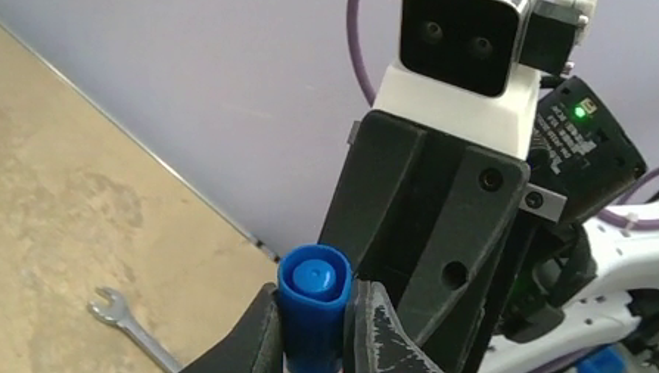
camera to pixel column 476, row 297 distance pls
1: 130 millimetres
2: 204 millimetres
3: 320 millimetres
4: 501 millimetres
2: 204 millimetres

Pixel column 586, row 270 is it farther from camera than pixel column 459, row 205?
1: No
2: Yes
2: Yes

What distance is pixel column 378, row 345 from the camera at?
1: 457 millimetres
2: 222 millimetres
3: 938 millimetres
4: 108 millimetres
4: 108 millimetres

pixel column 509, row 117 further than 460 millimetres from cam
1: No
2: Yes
1: No

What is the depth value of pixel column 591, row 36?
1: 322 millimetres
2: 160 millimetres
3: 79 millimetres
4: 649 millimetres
4: 649 millimetres

